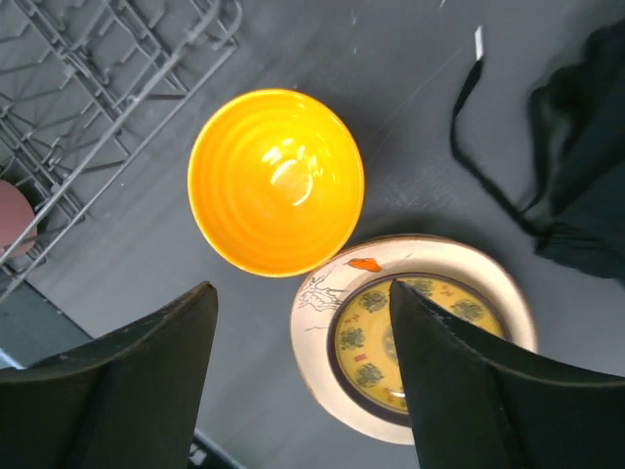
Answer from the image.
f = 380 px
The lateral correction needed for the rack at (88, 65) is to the left.
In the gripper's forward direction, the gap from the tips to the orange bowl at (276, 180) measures 5.8 in.
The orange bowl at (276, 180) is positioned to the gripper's left.
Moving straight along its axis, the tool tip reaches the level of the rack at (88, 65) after 10.2 in.
